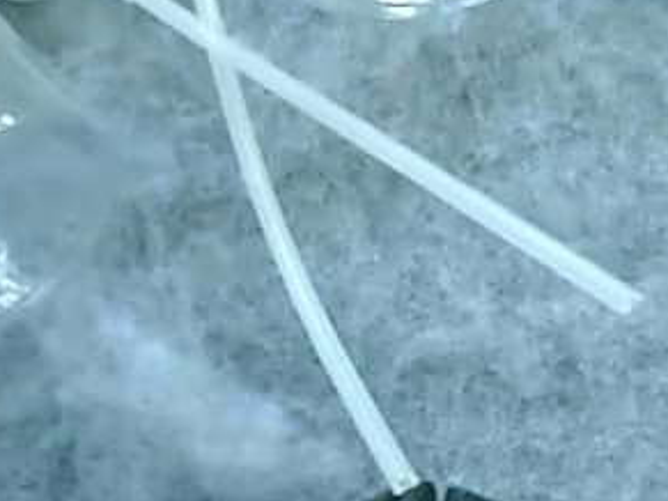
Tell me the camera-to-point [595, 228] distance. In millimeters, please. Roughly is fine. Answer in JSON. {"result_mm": 141}
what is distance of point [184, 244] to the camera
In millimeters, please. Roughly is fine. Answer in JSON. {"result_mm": 151}
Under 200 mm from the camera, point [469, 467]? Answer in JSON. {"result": true}
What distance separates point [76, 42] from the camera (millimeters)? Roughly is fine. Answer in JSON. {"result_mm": 161}
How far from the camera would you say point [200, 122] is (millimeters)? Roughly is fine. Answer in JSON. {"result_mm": 155}
